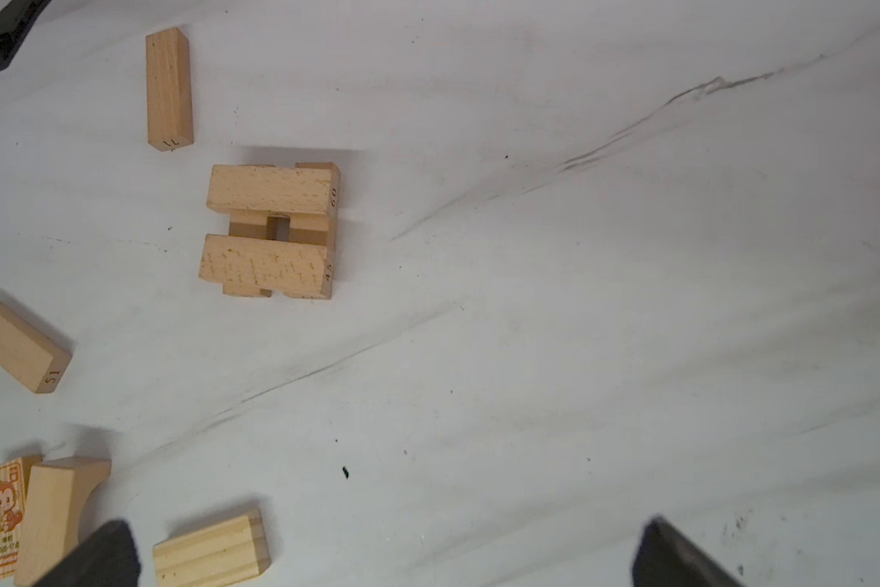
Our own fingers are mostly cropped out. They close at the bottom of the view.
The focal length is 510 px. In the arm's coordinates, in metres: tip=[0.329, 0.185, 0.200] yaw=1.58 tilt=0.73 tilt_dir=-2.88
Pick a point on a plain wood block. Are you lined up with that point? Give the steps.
Plain wood block: at (167, 50)
Spot straight below the gripper: (454, 442)
Gap right in the image: about -0.181 m
Gap up in the image: about 0.234 m
Image right, in the arm's axes = (cos(yaw), sin(yaw)) = (cos(1.58), sin(1.58)) = (-0.009, 1.000)
Image up, in the arm's axes = (-sin(yaw), cos(yaw)) = (-1.000, -0.009)
Move = gap right * image right + gap up * image up = -0.181 * (-0.009, 1.000) + 0.234 * (-1.000, -0.009) = (-0.232, -0.183) m
Goal = tip + move = (0.329, 0.185) + (-0.232, -0.183) = (0.097, 0.002) m
Distance to move = sqrt((-0.232)^2 + (-0.183)^2) = 0.295 m
Lined up (within 0.02 m)? 0.295 >= 0.02, so no
